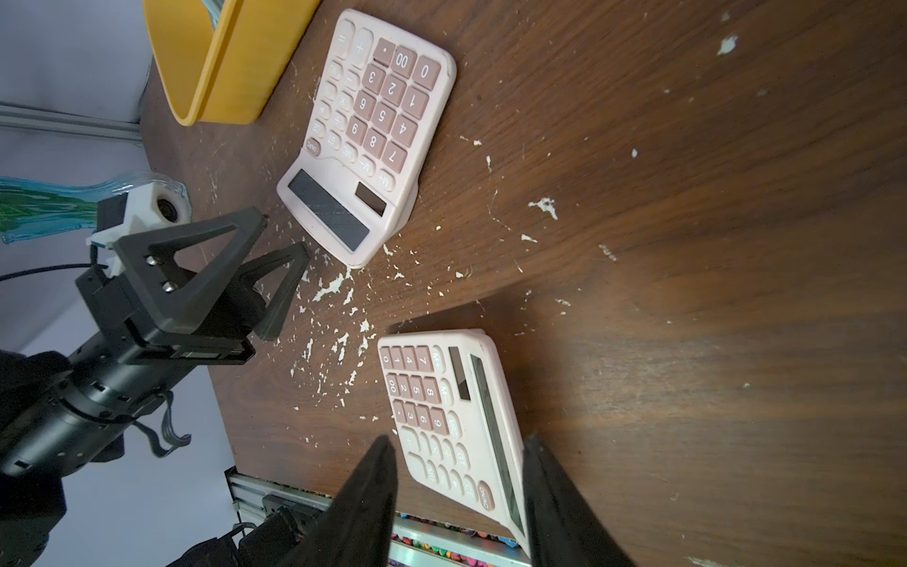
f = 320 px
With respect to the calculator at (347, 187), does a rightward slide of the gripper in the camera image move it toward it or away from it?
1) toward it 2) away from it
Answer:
2)
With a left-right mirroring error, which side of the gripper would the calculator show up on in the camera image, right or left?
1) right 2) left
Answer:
1)
